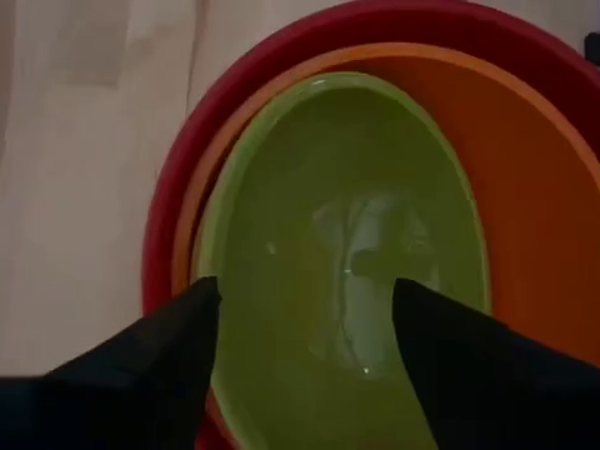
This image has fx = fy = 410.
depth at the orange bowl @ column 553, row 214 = 217 millimetres
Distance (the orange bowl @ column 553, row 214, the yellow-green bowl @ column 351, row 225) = 106 millimetres
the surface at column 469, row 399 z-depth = 75 millimetres
